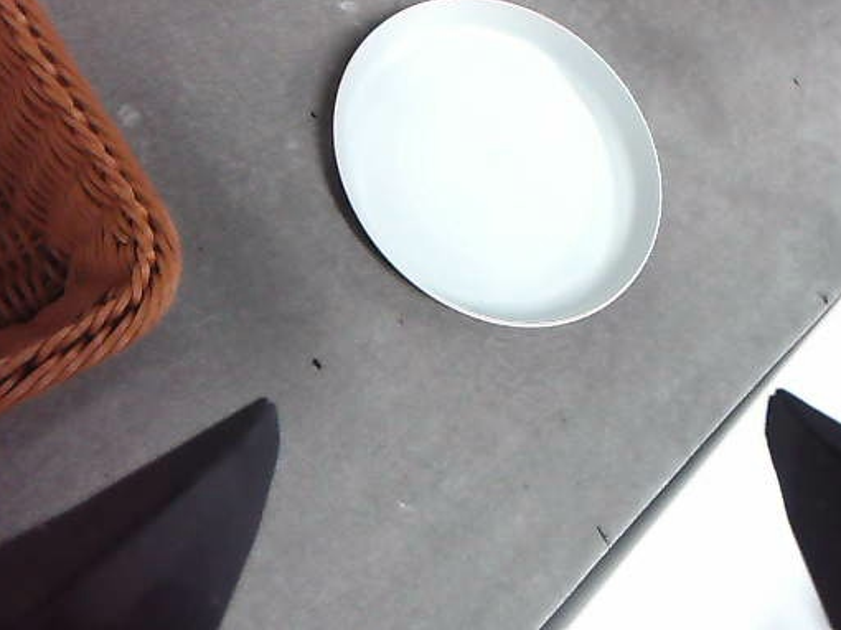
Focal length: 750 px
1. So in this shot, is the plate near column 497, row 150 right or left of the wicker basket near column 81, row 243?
right
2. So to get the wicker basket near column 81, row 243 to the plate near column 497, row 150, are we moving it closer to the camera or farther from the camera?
farther
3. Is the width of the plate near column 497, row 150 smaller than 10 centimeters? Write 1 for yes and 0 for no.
0
